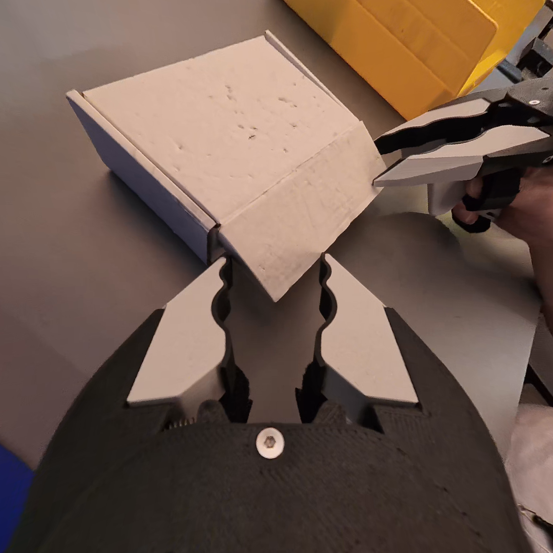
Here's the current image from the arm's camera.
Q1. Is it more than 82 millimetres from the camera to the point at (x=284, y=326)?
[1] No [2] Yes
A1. [2]

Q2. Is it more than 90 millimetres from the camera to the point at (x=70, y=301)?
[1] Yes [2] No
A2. [1]

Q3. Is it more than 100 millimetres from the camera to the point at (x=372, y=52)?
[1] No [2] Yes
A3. [2]

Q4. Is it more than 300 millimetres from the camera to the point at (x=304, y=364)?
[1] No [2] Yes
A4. [1]

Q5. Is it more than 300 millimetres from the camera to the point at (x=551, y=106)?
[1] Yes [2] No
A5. [2]

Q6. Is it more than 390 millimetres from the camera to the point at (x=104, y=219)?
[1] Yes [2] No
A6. [2]

